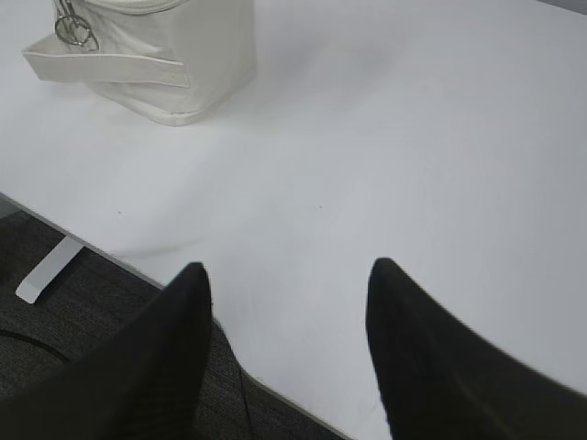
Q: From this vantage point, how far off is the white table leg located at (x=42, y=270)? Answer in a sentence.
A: From where the picture was taken, the white table leg located at (x=42, y=270) is about 51.7 inches away.
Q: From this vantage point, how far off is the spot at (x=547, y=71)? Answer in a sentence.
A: From where the picture was taken, the spot at (x=547, y=71) is about 20.6 inches away.
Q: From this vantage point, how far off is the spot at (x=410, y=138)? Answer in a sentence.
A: From where the picture was taken, the spot at (x=410, y=138) is about 18.4 inches away.
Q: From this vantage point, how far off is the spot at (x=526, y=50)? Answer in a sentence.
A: From where the picture was taken, the spot at (x=526, y=50) is about 21.7 inches away.
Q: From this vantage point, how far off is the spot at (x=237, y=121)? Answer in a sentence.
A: From where the picture was taken, the spot at (x=237, y=121) is about 19.6 inches away.
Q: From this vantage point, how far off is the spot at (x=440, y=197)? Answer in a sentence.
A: From where the picture was taken, the spot at (x=440, y=197) is about 16.5 inches away.
